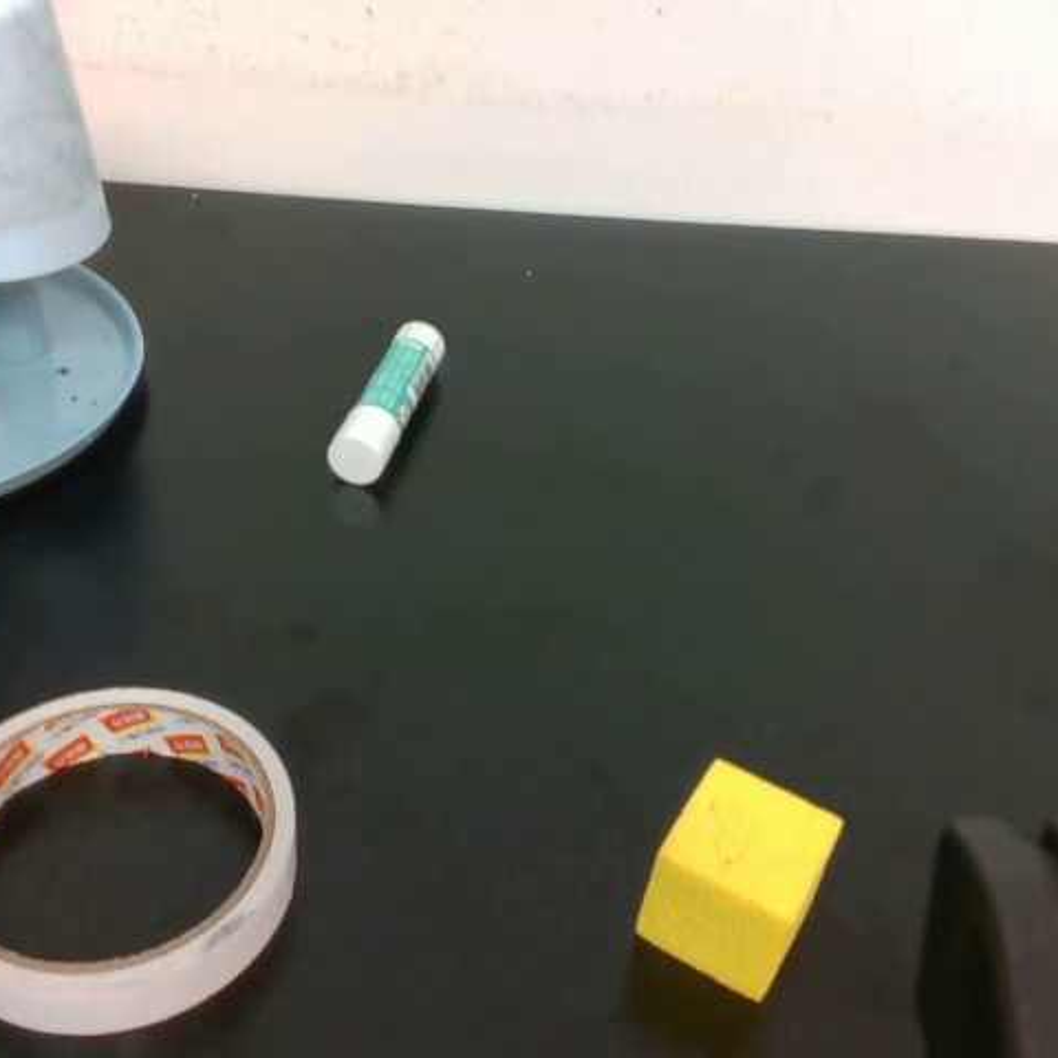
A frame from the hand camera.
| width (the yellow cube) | 3.8 centimeters |
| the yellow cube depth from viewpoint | 33.3 centimeters |
